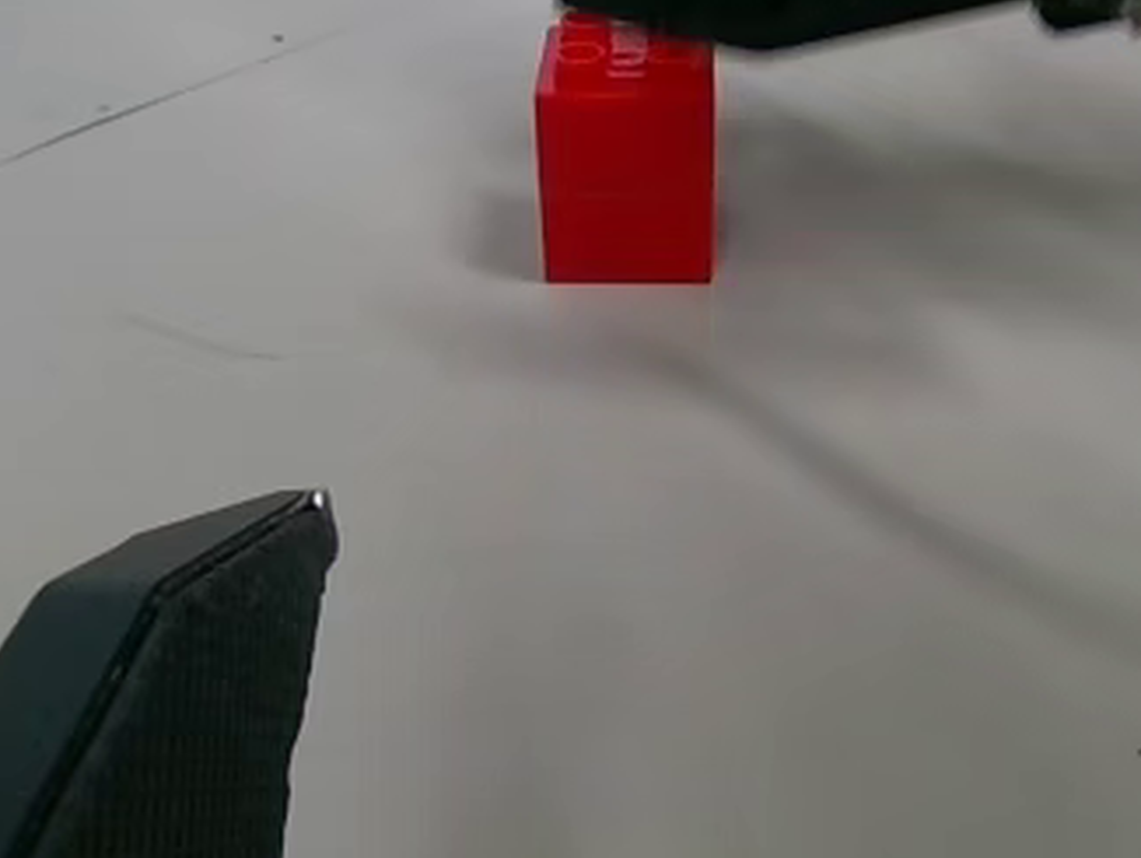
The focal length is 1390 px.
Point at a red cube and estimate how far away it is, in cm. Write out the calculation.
Pixel: (624, 152)
Opposite edges: (537, 150), (715, 150)
Size in pixels = 715 − 537 = 178 px
Real size ≈ 3.1 cm
Depth = focal length × real size / size in pixels = 1390 × 3.1 / 178 = 24.2 cm
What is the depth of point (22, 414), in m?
0.230
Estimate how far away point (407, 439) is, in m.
0.227
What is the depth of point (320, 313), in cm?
25.5
